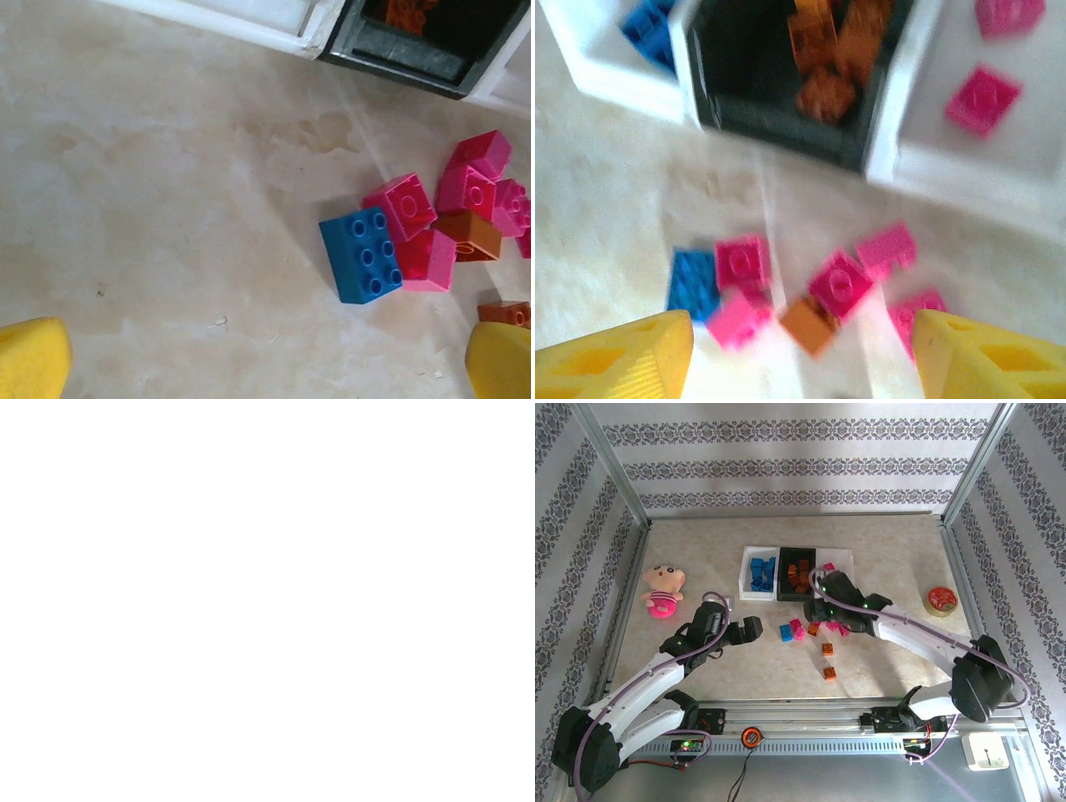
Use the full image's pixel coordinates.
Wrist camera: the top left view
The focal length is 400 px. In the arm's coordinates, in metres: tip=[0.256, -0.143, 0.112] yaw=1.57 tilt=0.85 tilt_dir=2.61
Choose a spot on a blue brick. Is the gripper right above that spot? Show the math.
Blue brick: at (362, 256)
Spot straight below the gripper: (156, 318)
Offset right in the image ≈ 0.099 m
Offset up in the image ≈ 0.032 m
Image right, in the arm's axes = (cos(yaw), sin(yaw)) = (cos(1.57), sin(1.57)) = (0.001, 1.000)
Image up, in the arm's axes = (-sin(yaw), cos(yaw)) = (-1.000, 0.001)
Move = offset right · image right + offset up · image up = 0.099 · (0.001, 1.000) + 0.032 · (-1.000, 0.001) = (-0.032, 0.099) m
Target = tip + move = (0.256, -0.143) + (-0.032, 0.099) = (0.224, -0.044) m
Length of the move = √((-0.032)² + 0.099²) = 0.104 m
Lined up (within 0.02 m)? 0.104 ≥ 0.02, so no
